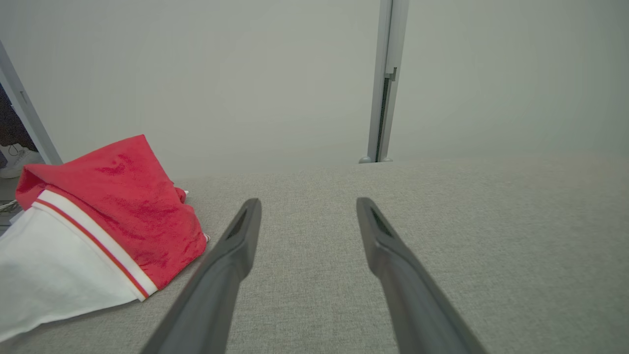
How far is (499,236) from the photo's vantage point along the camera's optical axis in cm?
25.9

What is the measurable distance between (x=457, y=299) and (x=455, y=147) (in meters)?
0.690

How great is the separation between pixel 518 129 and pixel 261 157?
816mm

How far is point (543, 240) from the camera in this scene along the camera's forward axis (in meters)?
0.251

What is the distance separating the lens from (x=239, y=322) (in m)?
0.194

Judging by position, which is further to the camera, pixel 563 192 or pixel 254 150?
pixel 254 150

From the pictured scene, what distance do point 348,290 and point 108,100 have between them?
80.4cm

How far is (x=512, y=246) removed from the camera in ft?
0.810

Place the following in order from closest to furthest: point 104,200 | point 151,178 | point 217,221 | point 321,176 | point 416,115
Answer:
point 104,200 → point 151,178 → point 217,221 → point 321,176 → point 416,115

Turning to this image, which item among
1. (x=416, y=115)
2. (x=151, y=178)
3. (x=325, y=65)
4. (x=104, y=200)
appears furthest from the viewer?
(x=416, y=115)

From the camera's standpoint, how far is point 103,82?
2.023ft

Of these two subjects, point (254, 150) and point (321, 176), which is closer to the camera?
point (321, 176)

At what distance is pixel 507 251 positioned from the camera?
0.240 metres

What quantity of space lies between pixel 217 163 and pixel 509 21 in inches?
35.32

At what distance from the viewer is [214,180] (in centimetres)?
42.3

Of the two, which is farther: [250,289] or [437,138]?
[437,138]

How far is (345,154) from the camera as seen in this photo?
0.774 metres

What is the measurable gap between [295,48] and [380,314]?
0.630m

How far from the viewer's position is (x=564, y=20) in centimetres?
58.1

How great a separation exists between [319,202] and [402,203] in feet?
0.364

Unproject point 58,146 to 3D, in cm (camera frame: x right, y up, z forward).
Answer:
(-77.4, 12.7, 69.2)

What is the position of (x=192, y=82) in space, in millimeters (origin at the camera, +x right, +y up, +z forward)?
(-324, 281, 635)

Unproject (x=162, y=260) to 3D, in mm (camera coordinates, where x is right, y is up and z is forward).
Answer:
(-147, -70, 230)
